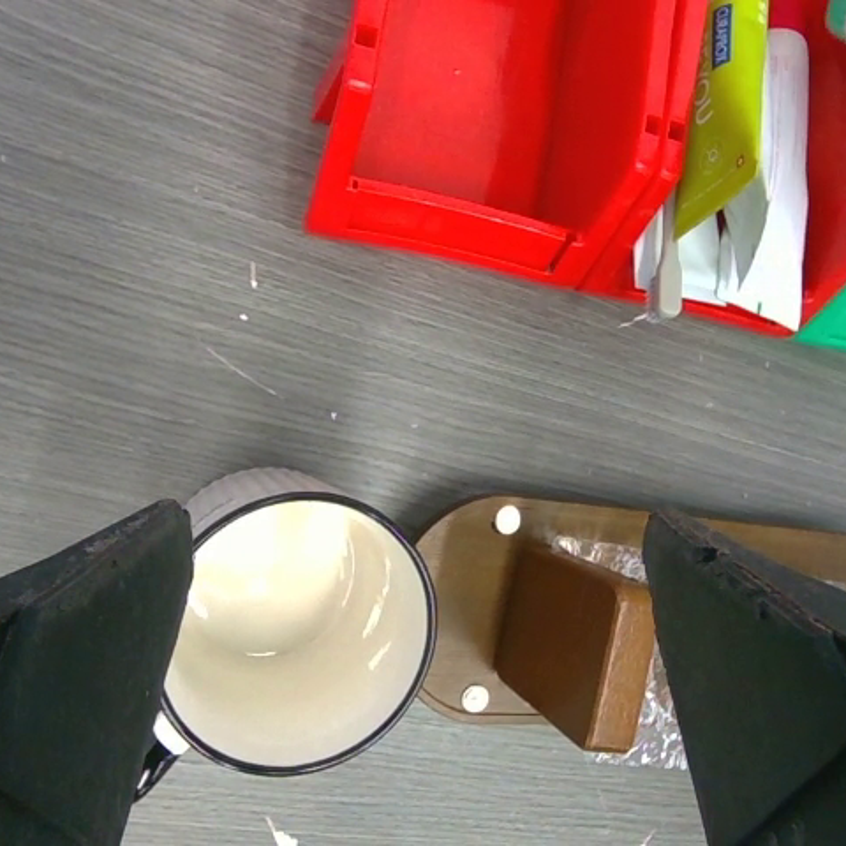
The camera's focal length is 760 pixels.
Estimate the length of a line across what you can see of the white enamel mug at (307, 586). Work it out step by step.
Real span ~ 9.0 cm
Edge pixels: (276, 773), (324, 485)
Span in the image = sqrt((324 - 276)**2 + (773 - 485)**2) = 292 px
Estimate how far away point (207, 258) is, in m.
0.310
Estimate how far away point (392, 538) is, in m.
0.242
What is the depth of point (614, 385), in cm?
37.5
